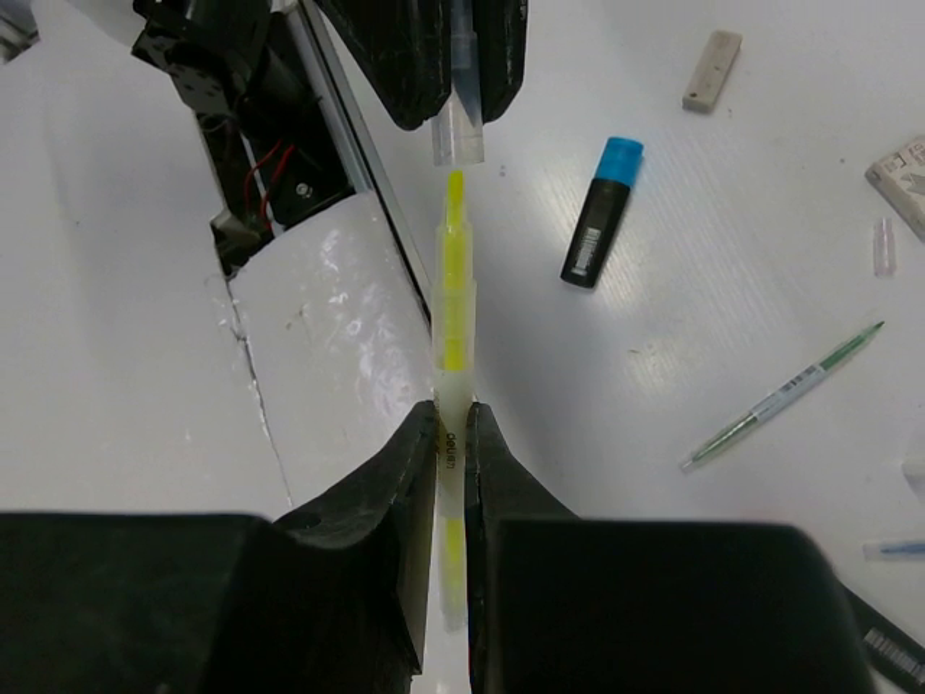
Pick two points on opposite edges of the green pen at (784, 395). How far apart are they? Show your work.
Real size ≈ 14.7 cm
Edges: (682, 470), (884, 324)
Size in the image = √((884 - 682)² + (470 - 324)²) = 249 px
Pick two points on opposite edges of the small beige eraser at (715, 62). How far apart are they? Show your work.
Real size ≈ 5.8 cm
Edges: (695, 110), (729, 32)
Size in the image = √((729 - 695)² + (110 - 32)²) = 85 px
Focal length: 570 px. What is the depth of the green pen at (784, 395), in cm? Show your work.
Distance from the camera = focal length · real size / size in the image = 570 · 14.7 / 249 = 33.7 cm
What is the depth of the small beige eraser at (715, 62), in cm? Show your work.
Distance from the camera = focal length · real size / size in the image = 570 · 5.8 / 85 = 38.9 cm
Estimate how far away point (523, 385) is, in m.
0.39
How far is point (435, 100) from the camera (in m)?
0.10
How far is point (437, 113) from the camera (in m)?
0.10
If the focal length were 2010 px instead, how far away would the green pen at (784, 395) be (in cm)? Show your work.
Distance from the camera = focal length · real size / size in the image = 2010 · 14.7 / 249 = 118.7 cm
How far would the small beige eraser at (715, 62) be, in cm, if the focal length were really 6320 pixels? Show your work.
Distance from the camera = focal length · real size / size in the image = 6320 · 5.8 / 85 = 431.2 cm
